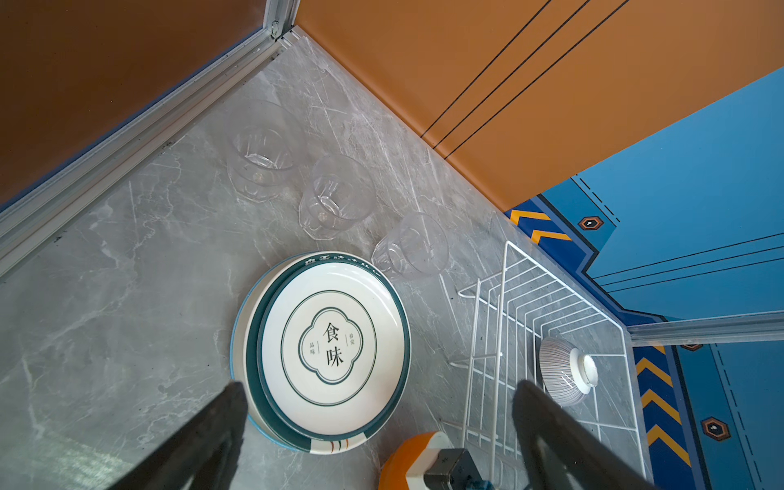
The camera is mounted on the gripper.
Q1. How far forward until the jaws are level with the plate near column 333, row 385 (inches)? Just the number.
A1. 5.7

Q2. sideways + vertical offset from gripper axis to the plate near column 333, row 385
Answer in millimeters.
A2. left: 52 and down: 184

